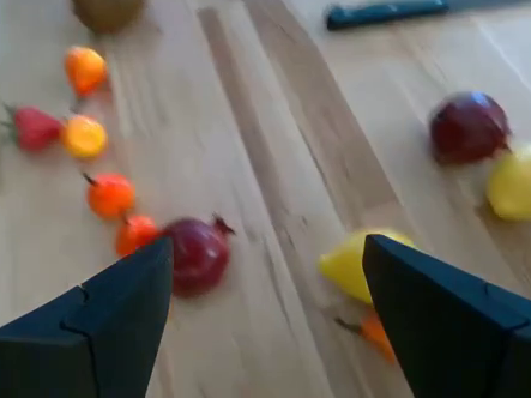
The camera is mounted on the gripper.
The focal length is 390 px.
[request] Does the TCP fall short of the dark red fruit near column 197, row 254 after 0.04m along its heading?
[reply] Yep
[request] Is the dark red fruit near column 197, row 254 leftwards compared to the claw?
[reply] Yep
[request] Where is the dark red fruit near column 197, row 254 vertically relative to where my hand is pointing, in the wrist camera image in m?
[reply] 0.061 down
